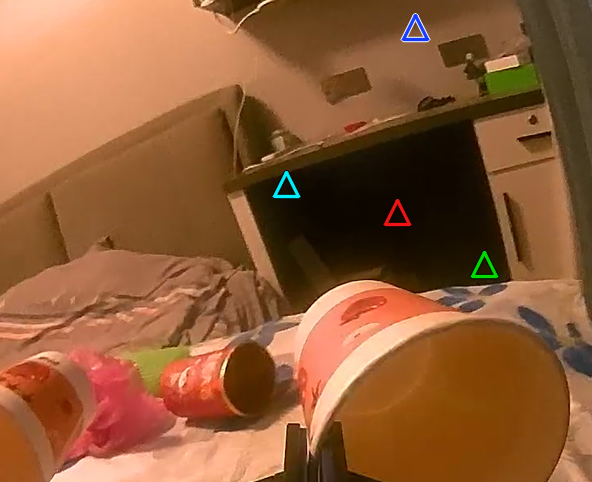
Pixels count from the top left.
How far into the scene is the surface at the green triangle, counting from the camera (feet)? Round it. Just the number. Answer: 5
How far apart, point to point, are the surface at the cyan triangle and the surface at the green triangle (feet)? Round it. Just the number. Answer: 2
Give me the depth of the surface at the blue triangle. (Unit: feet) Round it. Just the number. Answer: 6
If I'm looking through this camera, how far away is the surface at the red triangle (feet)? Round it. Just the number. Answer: 5
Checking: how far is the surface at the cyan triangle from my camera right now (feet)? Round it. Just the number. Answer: 6
